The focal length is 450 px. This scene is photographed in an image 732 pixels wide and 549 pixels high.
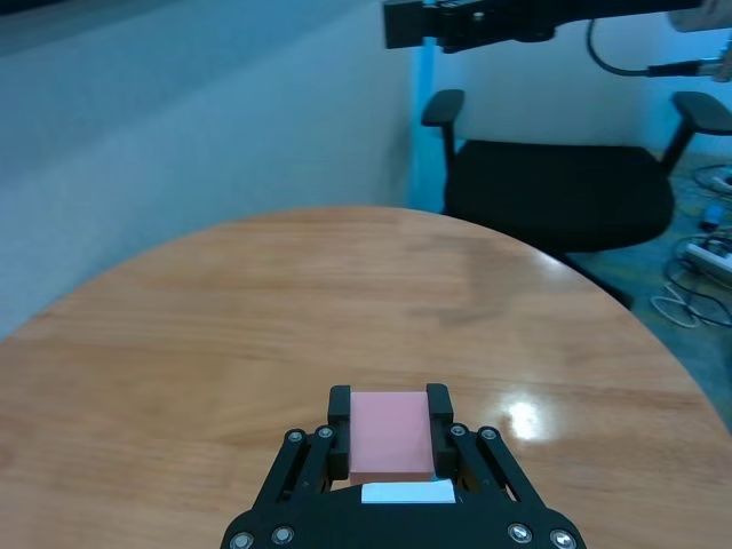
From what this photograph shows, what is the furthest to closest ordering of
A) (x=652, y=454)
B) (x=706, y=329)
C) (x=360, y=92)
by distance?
(x=706, y=329)
(x=360, y=92)
(x=652, y=454)

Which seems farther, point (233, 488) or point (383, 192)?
point (383, 192)

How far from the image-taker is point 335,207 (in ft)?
1.742

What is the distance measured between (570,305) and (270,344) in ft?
0.834

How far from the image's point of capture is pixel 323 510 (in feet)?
0.340

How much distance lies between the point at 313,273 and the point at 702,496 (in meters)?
0.332

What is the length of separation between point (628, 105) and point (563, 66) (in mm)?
202

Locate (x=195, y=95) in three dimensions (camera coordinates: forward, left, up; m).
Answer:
(0.565, 0.210, 0.233)

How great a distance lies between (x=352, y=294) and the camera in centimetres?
41.5

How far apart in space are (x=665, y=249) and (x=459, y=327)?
1538 millimetres

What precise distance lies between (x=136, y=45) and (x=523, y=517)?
1.833 feet

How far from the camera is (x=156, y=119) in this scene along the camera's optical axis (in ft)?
1.705

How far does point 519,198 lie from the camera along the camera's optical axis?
1104 mm

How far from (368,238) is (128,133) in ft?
0.954

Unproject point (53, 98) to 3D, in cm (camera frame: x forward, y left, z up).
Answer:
(41.4, 28.7, 16.8)

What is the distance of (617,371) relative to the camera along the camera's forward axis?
324 mm

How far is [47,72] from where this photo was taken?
0.406 meters

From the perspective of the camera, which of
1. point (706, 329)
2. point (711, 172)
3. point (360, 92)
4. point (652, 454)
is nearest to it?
point (652, 454)

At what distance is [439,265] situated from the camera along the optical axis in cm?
43.2

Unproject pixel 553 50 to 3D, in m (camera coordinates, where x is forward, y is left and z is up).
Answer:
(1.135, -0.490, 0.583)

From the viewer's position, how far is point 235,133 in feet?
2.115

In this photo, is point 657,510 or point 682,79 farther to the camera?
point 682,79
